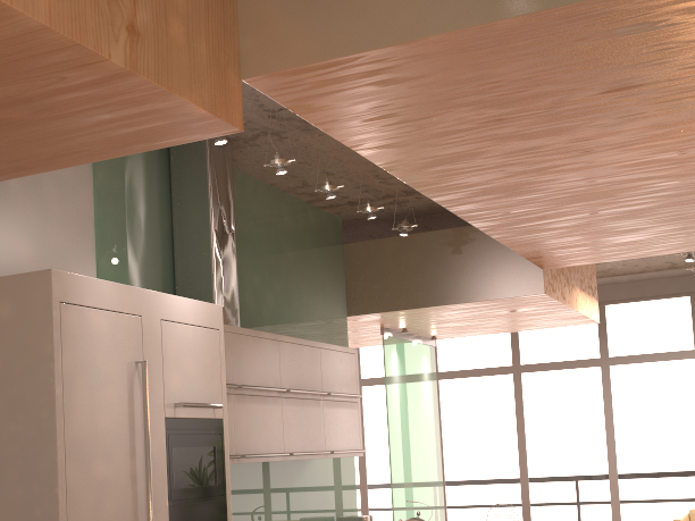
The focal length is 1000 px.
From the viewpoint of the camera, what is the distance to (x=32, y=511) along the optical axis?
3565 mm

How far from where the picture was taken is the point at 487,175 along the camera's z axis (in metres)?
4.70

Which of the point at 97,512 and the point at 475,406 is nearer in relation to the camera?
the point at 97,512

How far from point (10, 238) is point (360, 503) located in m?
8.42

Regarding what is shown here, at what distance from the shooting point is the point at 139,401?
404cm

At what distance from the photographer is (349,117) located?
12.5ft

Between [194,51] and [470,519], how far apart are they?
371 inches

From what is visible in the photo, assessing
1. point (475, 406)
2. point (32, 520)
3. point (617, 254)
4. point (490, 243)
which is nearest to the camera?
point (32, 520)

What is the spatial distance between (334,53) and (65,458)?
5.62ft

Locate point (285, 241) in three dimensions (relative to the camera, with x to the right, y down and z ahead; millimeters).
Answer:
(-428, -128, 7017)

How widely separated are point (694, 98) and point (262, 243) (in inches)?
137

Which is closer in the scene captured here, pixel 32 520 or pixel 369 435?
pixel 32 520

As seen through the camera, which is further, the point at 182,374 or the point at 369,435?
the point at 369,435

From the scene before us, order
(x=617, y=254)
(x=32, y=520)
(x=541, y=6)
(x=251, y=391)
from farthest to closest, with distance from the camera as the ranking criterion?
1. (x=617, y=254)
2. (x=251, y=391)
3. (x=32, y=520)
4. (x=541, y=6)

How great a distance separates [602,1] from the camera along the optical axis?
2969mm

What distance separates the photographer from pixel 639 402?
11.0 metres

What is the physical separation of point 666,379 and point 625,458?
0.98m

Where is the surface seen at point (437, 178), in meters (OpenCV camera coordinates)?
(0.42, -0.37, 4.71)

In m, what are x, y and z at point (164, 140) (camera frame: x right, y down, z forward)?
(-0.61, -0.40, 3.41)

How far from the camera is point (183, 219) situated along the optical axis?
5656mm

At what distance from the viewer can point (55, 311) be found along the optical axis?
144 inches

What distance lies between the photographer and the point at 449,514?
11.7 m

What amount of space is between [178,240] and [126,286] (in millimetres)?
1578
